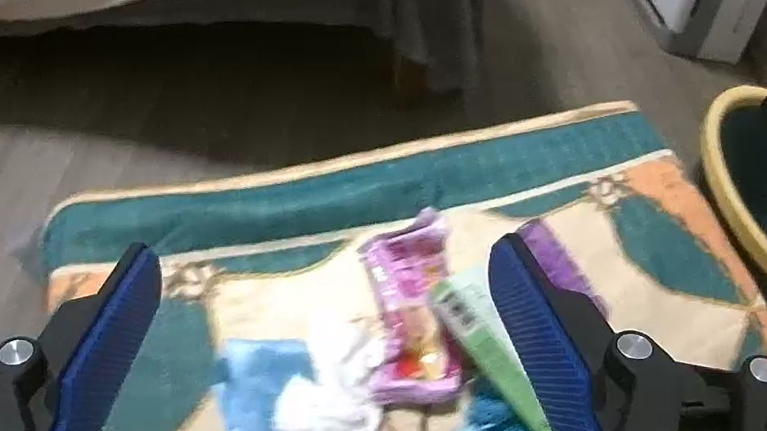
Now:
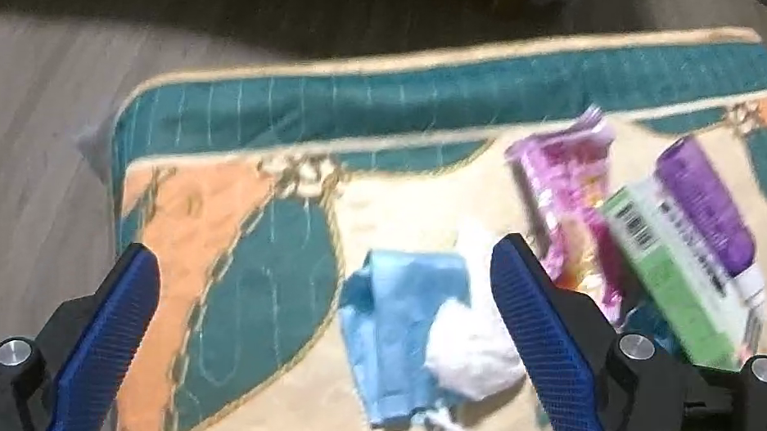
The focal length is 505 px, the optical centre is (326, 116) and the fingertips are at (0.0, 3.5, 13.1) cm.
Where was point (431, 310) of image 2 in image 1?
[280, 385]
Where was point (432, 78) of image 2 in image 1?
[294, 191]
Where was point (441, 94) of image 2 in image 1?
[300, 205]
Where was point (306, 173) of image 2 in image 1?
[190, 277]
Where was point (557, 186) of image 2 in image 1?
[401, 277]
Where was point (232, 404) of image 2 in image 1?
out of view
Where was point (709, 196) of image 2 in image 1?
[558, 271]
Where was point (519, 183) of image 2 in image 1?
[369, 276]
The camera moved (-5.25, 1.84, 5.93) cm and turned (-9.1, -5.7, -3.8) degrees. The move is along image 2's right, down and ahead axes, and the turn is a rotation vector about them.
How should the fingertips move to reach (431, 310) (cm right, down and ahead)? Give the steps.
In image 1: (280, 385)
Lens distortion: too large to triangulate
Depth: about 20.0 cm
Right of the camera: about 4.4 cm
Down from the camera: about 8.3 cm
From the fingertips = (right, down, depth) - fingertips = (4.4, 8.3, 20.0) - (0.0, 3.5, 13.1) = (4.4, 4.8, 6.9) cm
Is that point where the fingertips would close? no
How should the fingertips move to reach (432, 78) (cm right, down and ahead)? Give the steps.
In image 1: (294, 191)
Lens distortion: small
With the camera's turn undone = (294, 191) rotated by (9.1, 5.7, 3.8) degrees = (342, 110)
Parallax in x = 342 - 432 = -90 px
Pixels from centre = 342 - 326 = 16 px
Depth = (focal length * move right - pixels from centre * move ahead) / parallax = (505 * (-5.25) - 16 * 5.93) / (-90) = (-2651.25 - 94.88) / (-90) = -2746.13 / (-90) = 30.5 cm
Right of the camera = (x - centre x) * depth / focal length = (432 - 326) * 30.5 / 505 = 6.4 cm
Down from the camera = (y - centre y) * depth / focal length = (78 - 116) * 30.5 / 505 = -2.3 cm
From the fingertips = (right, down, depth) - fingertips = (6.4, -2.3, 30.5) - (0.0, 3.5, 13.1) = (6.4, -5.8, 17.4) cm
Is that point where the fingertips would close? no
